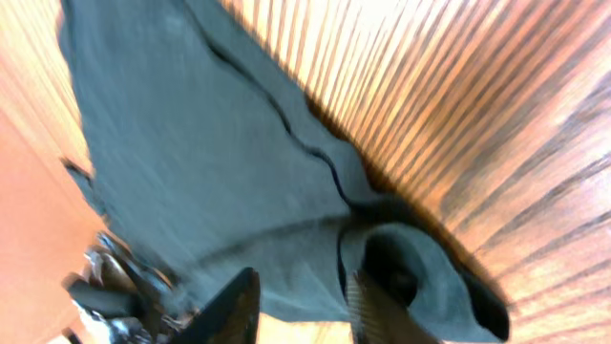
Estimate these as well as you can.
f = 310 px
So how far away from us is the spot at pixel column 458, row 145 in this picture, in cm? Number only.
9.0

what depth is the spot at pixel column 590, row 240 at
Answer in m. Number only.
0.085

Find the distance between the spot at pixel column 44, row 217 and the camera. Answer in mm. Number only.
646

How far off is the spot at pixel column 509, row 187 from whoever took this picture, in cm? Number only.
8.9

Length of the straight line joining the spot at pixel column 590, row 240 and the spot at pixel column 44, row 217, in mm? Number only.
843

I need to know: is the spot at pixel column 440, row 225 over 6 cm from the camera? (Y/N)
Y

